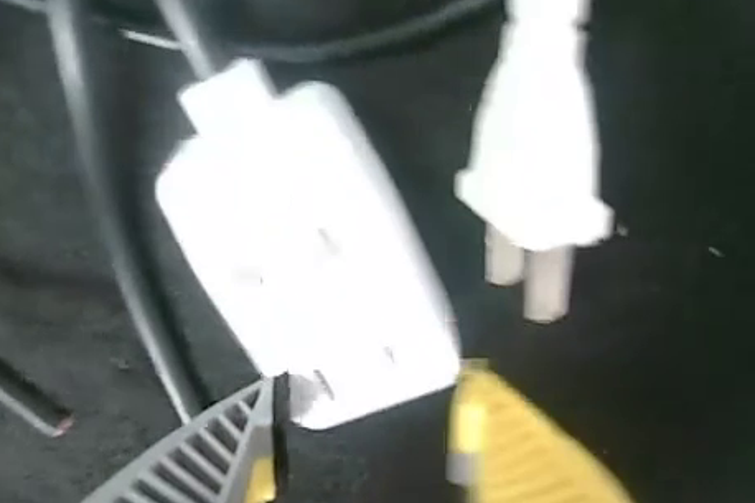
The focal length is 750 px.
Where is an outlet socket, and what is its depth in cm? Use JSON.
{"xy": [307, 254], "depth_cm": 11.5}
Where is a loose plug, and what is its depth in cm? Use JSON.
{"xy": [539, 147], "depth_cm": 10.3}
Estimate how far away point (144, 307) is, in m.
0.132
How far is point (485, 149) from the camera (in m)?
0.110
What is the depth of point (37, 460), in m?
0.148
